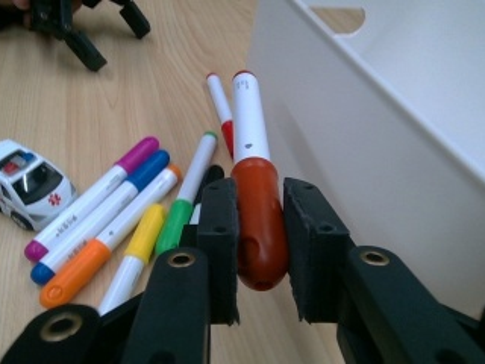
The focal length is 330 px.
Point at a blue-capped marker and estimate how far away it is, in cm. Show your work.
Pixel: (114, 203)
Edge pixels: (33, 280), (167, 153)
Size in the image = sqrt((167 - 33)**2 + (280 - 153)**2) = 185 px
Real size ~ 13.2 cm
Distance = focal length * real size / size in the image = 330 * 13.2 / 185 = 23.5 cm
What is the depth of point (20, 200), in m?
0.211
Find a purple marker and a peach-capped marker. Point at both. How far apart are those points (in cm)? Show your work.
Purple marker: at (47, 238), depth ~ 21.1 cm
Peach-capped marker: at (75, 276), depth ~ 19.9 cm
Difference in the image plane ~ 3.1 cm
Depth difference = 21.1 - 19.9 = 1.2 cm
Straight-line distance = sqrt(difference in the image plane**2 + depth difference**2) = sqrt(3.1**2 + 1.2**2) = 3.3 cm
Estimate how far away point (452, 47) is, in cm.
28.2
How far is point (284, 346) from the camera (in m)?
0.206
